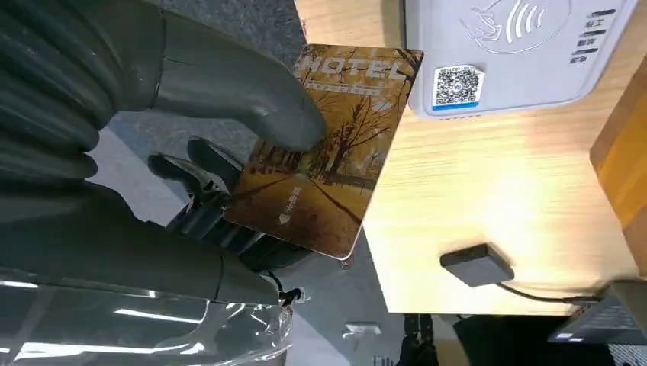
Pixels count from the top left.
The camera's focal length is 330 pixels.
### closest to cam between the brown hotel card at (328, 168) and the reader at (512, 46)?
brown hotel card

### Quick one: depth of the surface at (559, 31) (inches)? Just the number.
5

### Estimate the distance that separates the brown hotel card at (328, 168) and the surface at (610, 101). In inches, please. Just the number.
7

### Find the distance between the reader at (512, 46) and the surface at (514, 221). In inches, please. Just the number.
9

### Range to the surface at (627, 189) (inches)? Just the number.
7

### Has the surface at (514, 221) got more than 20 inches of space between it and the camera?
No.

